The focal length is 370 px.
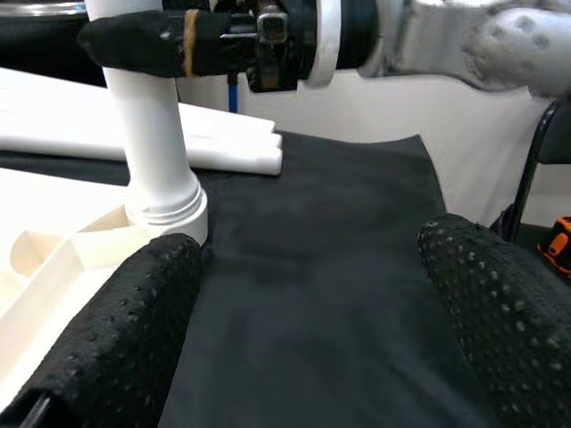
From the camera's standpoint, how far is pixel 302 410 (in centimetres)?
21.0

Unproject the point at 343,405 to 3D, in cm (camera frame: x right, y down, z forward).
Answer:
(3.6, 11.3, 21.3)

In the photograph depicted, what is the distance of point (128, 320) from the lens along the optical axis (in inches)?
2.51

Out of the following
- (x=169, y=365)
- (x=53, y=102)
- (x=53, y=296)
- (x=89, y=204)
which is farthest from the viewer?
(x=53, y=102)

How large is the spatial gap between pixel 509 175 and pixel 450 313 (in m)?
0.979

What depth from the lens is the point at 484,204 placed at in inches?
37.87

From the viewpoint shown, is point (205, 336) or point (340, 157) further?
point (340, 157)

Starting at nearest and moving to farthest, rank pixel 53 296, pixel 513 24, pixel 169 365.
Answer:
pixel 169 365, pixel 513 24, pixel 53 296

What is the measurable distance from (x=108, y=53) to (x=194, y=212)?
0.405ft

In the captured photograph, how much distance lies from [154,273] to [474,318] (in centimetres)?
6.8

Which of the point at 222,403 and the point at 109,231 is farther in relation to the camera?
the point at 109,231

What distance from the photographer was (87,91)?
0.449m

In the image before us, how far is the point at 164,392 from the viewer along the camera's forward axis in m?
0.072

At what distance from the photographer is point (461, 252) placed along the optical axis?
83 millimetres

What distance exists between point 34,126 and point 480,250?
0.445 m

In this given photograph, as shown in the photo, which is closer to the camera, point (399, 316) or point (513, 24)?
point (513, 24)

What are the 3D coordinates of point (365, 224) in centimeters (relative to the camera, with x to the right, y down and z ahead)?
(7.7, 1.1, 34.0)

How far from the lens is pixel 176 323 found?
79 millimetres

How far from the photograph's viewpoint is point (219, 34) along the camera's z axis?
18.5 cm

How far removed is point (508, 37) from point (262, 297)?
22.2 cm

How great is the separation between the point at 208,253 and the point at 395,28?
0.687ft

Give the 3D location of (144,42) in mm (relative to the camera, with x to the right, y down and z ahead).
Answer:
(-71, -87, 187)

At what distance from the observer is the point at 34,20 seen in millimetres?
465
